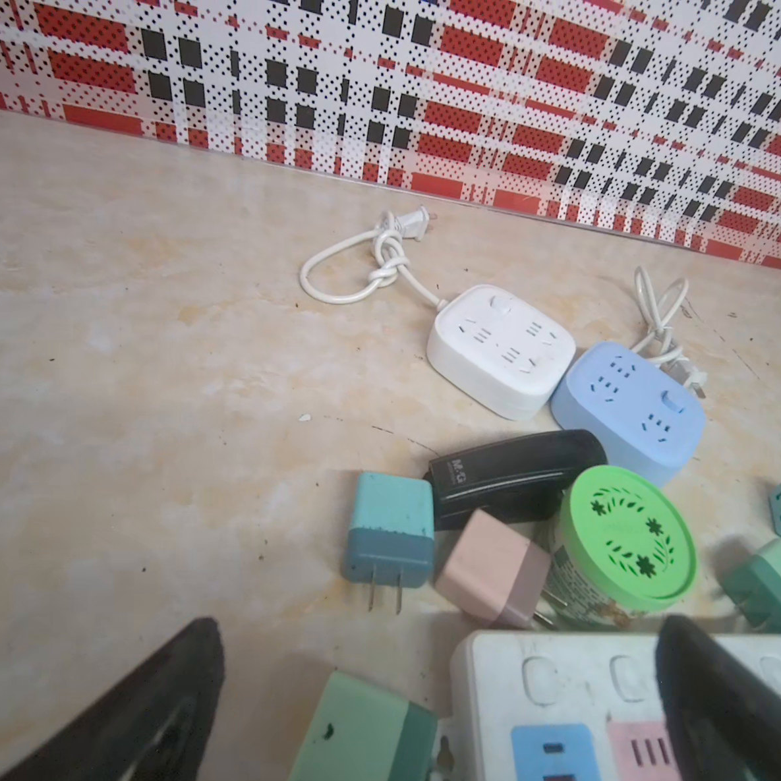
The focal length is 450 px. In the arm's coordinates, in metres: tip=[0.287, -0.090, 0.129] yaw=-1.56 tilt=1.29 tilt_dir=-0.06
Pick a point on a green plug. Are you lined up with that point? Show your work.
Green plug: pixel (357, 740)
Going straight down, the gripper lands at: (368, 746)
Gap right in the image ≈ -0.004 m
Gap up in the image ≈ 0.001 m
Image right, in the arm's axes = (cos(yaw), sin(yaw)) = (cos(-1.56), sin(-1.56)) = (0.011, -1.000)
Image up, in the arm's axes = (-sin(yaw), cos(yaw)) = (1.000, 0.011)
Move = gap right * image right + gap up * image up = -0.004 * (0.011, -1.000) + 0.001 * (1.000, 0.011) = (0.001, 0.004) m
New position = tip + move = (0.287, -0.090) + (0.001, 0.004) = (0.288, -0.086) m
Length of the move = sqrt(0.001^2 + 0.004^2) = 0.004 m
Lined up (within 0.02 m)? 0.004 < 0.02, so yes
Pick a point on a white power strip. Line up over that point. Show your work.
White power strip: pixel (569, 677)
Going straight down, the gripper lands at: (368, 746)
Gap right in the image ≈ 0.082 m
Gap up in the image ≈ 0.024 m
Image right, in the arm's axes = (cos(yaw), sin(yaw)) = (cos(-1.56), sin(-1.56)) = (0.011, -1.000)
Image up, in the arm's axes = (-sin(yaw), cos(yaw)) = (1.000, 0.011)
Move = gap right * image right + gap up * image up = 0.082 * (0.011, -1.000) + 0.024 * (1.000, 0.011) = (0.025, -0.082) m
New position = tip + move = (0.287, -0.090) + (0.025, -0.082) = (0.312, -0.172) m
Length of the move = sqrt(0.025^2 + (-0.082)^2) = 0.086 m
Lined up to begin with (within 0.02 m)? 0.086 >= 0.02, so no
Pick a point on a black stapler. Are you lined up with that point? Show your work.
Black stapler: pixel (509, 472)
Going straight down, the gripper lands at: (368, 746)
Gap right in the image ≈ 0.061 m
Gap up in the image ≈ 0.109 m
Image right, in the arm's axes = (cos(yaw), sin(yaw)) = (cos(-1.56), sin(-1.56)) = (0.011, -1.000)
Image up, in the arm's axes = (-sin(yaw), cos(yaw)) = (1.000, 0.011)
Move = gap right * image right + gap up * image up = 0.061 * (0.011, -1.000) + 0.109 * (1.000, 0.011) = (0.110, -0.060) m
New position = tip + move = (0.287, -0.090) + (0.110, -0.060) = (0.397, -0.150) m
Length of the move = sqrt(0.110^2 + (-0.060)^2) = 0.125 m
Lined up (within 0.02 m)? 0.125 >= 0.02, so no
